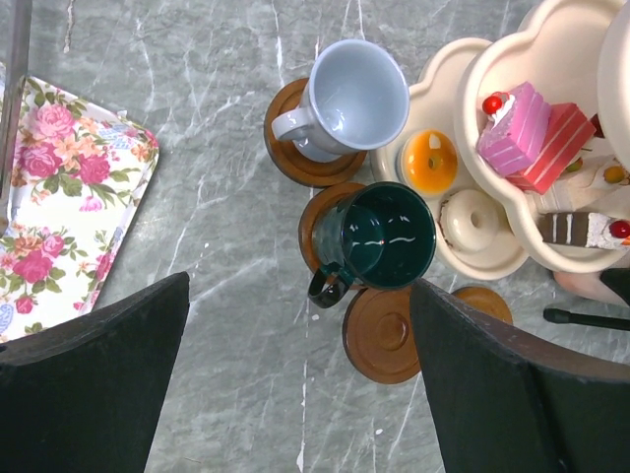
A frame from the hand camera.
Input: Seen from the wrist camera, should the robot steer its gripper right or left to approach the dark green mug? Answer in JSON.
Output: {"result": "right"}
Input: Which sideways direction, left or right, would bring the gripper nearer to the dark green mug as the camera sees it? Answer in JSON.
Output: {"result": "right"}
